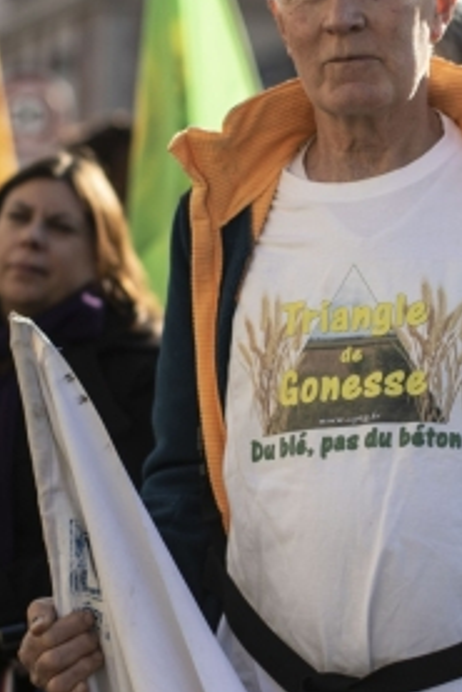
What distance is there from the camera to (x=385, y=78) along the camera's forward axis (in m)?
2.44

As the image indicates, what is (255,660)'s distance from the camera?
2.49m

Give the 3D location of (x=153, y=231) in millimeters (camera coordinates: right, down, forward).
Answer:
(-215, -319, 5133)

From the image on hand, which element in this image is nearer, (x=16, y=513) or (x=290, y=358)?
(x=290, y=358)

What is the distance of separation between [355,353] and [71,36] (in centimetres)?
3055

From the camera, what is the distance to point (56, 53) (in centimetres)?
3345

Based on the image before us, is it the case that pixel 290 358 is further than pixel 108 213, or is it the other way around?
pixel 108 213

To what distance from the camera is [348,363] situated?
2408 millimetres

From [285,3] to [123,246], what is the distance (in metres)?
1.20

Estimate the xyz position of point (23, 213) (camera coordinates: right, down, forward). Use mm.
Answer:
(-396, -252, 3533)

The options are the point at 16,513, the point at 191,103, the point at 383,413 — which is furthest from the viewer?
the point at 191,103

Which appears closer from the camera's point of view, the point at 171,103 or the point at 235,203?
the point at 235,203

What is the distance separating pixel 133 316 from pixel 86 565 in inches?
37.9

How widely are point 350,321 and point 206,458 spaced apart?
36cm

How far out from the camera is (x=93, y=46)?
30902 mm

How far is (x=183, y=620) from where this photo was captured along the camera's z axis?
2468mm

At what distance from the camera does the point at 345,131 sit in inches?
98.1

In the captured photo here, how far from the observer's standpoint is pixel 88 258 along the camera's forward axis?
3.56 metres

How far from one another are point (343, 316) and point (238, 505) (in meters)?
0.31

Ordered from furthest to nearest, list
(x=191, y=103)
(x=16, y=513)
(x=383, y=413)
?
1. (x=191, y=103)
2. (x=16, y=513)
3. (x=383, y=413)

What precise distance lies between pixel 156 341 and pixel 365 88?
3.74 ft

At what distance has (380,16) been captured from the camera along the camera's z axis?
2.42m

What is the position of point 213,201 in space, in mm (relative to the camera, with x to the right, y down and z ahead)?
(-25, -206, 2629)
